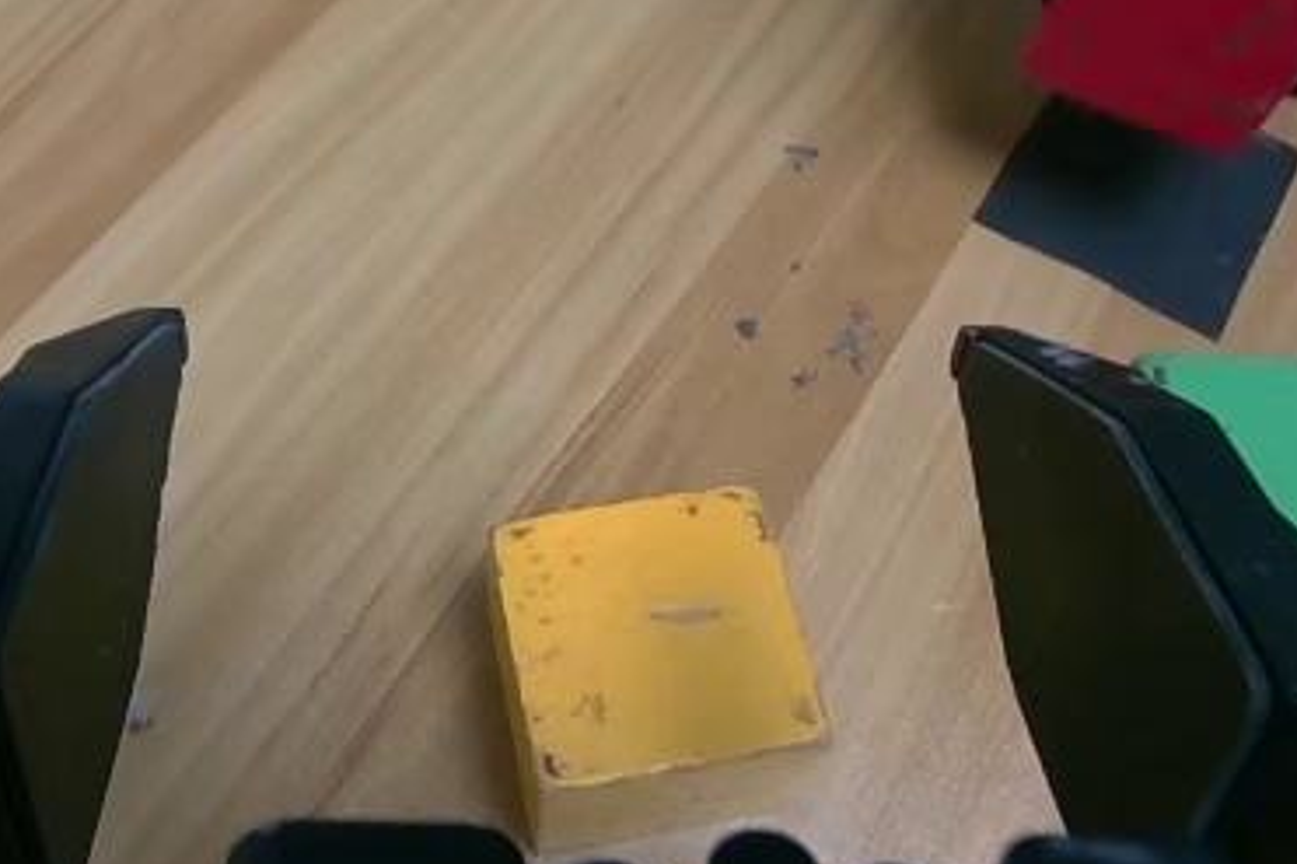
* **the chipped yellow cube at column 658, row 645 grasp width:** 4.0 centimetres
